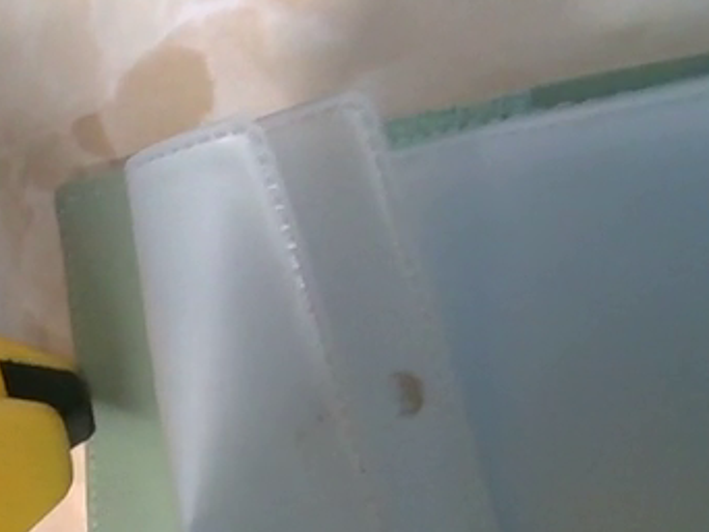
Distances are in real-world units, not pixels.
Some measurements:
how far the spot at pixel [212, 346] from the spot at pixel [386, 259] 2.4 cm
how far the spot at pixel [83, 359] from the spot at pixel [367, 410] 8.5 cm
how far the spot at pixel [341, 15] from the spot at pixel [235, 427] 5.8 cm
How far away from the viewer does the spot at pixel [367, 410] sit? 9.4 cm
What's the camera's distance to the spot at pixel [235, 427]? 9.8 cm
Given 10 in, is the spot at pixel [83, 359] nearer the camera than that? yes
